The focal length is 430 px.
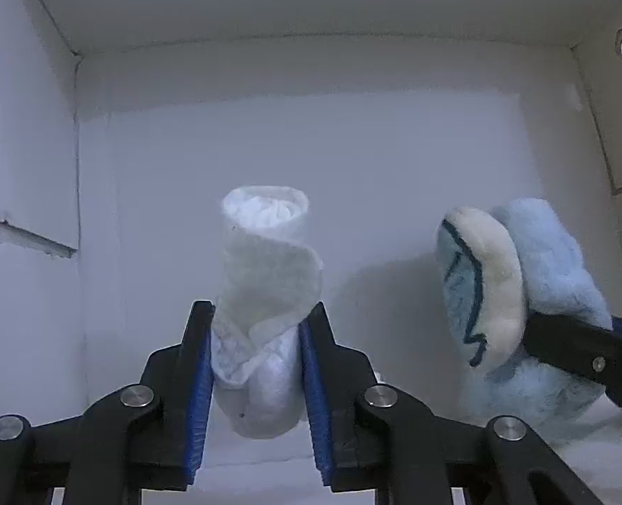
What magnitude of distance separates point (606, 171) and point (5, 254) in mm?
330

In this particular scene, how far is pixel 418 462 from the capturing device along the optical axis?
0.065m

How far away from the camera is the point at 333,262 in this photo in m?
0.203

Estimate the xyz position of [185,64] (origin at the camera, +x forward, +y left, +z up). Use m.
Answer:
(0.201, 0.063, 0.096)

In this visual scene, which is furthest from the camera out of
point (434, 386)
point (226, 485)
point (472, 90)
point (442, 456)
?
point (472, 90)

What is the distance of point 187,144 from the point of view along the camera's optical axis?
7.77 inches

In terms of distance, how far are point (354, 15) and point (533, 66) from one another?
0.429 feet

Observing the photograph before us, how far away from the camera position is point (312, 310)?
0.119 meters

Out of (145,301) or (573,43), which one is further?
(573,43)

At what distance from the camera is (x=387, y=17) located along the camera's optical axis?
0.207 m

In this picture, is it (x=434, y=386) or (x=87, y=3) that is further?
(x=434, y=386)

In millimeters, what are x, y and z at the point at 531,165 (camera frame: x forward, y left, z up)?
(230, -132, 47)

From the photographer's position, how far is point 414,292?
20.8 cm

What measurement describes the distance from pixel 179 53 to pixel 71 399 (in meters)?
0.177

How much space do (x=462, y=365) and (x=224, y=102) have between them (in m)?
0.180

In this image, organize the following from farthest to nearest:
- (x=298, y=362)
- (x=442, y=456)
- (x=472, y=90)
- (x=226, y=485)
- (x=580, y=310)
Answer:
(x=472, y=90), (x=226, y=485), (x=580, y=310), (x=298, y=362), (x=442, y=456)

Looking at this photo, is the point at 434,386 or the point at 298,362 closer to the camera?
the point at 298,362

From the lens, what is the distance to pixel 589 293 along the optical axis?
0.144m

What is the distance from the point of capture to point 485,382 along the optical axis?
0.172m

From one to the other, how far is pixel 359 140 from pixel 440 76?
6.8cm

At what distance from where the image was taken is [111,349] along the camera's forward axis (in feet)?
0.597

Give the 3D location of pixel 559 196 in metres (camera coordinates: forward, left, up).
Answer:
(0.232, -0.153, 0.029)

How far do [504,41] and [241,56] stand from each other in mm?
171
